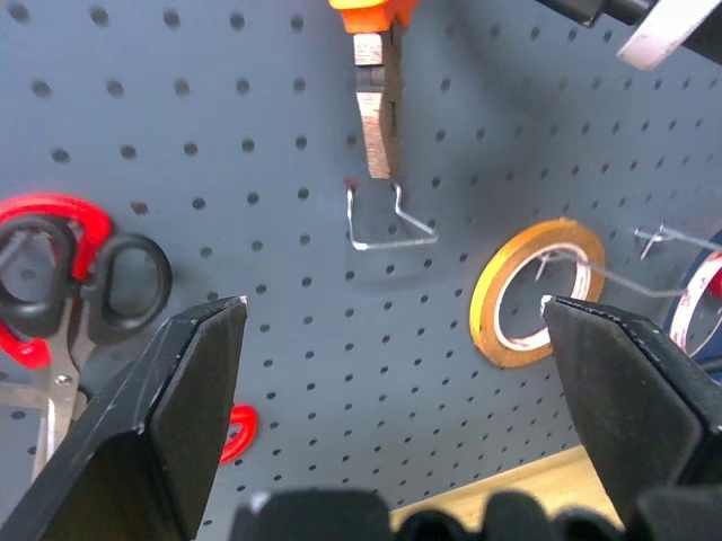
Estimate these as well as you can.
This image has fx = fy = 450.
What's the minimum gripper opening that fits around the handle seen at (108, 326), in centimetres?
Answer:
3.1 centimetres or so.
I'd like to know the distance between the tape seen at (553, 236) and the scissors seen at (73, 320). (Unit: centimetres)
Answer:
I'd say 25.9 centimetres.
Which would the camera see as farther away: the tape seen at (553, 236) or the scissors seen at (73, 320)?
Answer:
Farther: the tape
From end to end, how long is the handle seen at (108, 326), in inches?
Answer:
around 2.1 inches
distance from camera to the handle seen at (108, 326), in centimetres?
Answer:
Roughly 19.1 centimetres.
